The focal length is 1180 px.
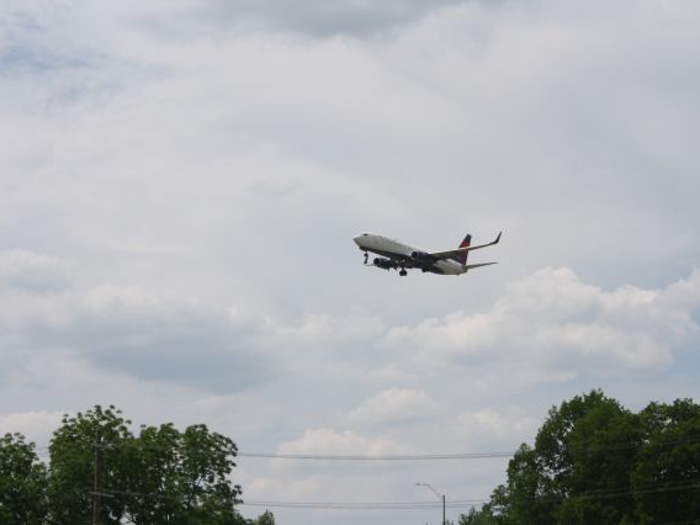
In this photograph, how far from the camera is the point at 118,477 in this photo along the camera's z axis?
7778cm

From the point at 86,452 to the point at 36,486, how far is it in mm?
3998

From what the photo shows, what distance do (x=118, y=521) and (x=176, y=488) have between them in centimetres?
465

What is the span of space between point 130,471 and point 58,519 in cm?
547

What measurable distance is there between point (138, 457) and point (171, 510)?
4.16m

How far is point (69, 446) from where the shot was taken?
7907 cm

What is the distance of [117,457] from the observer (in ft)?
255

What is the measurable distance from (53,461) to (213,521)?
11.5 metres

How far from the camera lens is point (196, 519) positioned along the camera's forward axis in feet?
256

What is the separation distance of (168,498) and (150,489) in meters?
1.30

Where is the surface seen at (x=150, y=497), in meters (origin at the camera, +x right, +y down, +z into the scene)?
(-13.10, 15.45, 77.79)

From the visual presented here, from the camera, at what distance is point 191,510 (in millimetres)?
79122

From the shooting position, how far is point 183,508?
78682 mm

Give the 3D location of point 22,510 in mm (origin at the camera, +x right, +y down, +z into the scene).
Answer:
(-21642, 16424, 78115)

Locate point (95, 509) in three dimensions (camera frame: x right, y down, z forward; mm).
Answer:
(-12060, 11708, 55988)

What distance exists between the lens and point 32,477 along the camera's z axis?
79367 millimetres

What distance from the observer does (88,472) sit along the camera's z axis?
252 ft

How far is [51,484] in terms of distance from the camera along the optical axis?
253 ft
